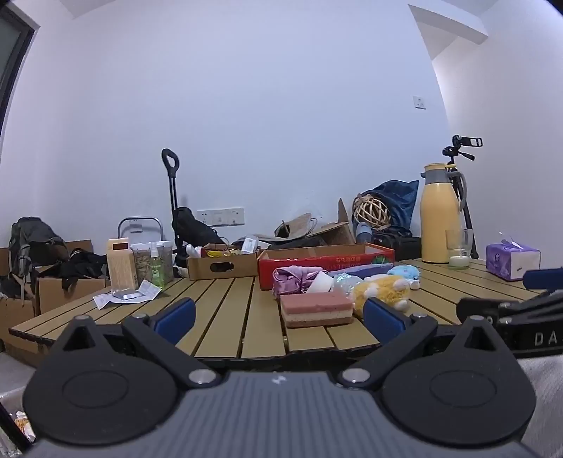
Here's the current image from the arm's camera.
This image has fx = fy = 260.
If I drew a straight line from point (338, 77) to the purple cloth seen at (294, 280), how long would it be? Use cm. About 138.7 cm.
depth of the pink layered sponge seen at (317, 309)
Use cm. About 35.5 cm from the camera.
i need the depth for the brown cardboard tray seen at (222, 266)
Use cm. The brown cardboard tray seen at (222, 266) sits about 76.2 cm away.
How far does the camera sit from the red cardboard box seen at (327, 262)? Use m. About 0.585 m.
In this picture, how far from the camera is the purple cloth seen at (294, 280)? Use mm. Roughly 491 mm from the viewpoint.
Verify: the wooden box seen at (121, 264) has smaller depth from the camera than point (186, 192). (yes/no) Yes.
